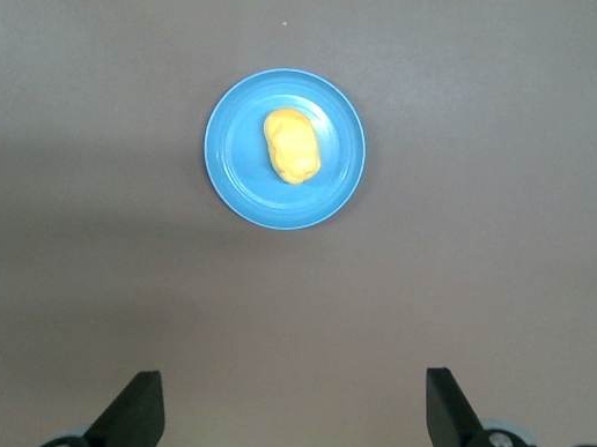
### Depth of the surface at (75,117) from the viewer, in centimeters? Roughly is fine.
56

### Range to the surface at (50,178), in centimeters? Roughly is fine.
58

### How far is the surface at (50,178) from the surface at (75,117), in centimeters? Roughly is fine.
9

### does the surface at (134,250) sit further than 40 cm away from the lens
Yes

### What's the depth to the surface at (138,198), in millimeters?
586

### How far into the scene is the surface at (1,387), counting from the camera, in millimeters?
653

